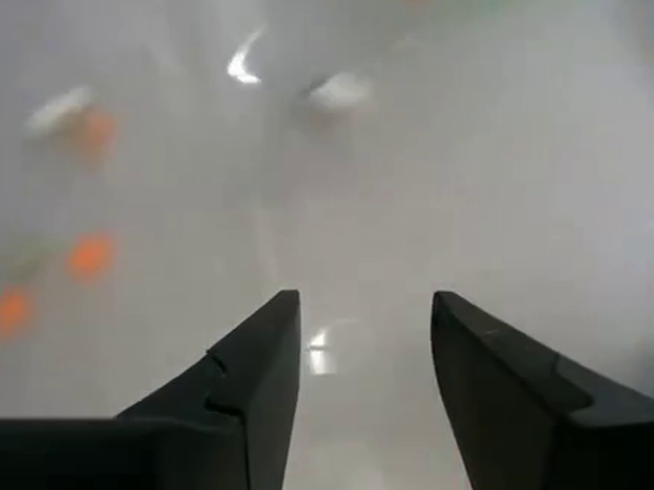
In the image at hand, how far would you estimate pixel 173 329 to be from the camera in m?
0.264

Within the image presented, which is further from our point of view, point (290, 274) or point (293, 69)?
point (293, 69)

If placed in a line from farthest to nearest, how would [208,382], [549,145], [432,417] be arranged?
[549,145] > [432,417] > [208,382]

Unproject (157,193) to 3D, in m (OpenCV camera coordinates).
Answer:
(-0.098, -0.030, 0.284)

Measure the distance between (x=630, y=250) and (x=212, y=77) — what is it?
249 mm

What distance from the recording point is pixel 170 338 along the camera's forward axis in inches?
10.34

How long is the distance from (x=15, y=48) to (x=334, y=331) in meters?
0.286

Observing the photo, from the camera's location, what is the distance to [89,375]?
0.870ft

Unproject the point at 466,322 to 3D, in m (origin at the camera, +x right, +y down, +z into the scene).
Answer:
(0.026, 0.014, 0.090)

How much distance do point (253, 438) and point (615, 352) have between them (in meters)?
0.223

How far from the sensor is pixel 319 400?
244 millimetres

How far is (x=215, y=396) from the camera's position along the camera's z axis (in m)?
0.063

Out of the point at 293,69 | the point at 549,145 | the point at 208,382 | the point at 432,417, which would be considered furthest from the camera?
the point at 293,69

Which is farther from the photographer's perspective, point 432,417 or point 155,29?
point 155,29

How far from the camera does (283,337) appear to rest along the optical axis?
3.23 inches

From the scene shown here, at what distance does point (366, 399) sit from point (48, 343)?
0.583ft

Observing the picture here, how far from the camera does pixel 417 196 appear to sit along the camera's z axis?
0.261 meters

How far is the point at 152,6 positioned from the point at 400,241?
22.5 centimetres

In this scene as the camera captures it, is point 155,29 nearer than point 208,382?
No

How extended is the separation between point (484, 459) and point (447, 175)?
197 mm

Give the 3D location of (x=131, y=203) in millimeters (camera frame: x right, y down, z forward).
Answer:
(-114, -24, 285)

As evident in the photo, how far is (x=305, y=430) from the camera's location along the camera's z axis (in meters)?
0.242

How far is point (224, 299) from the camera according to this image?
0.263 metres
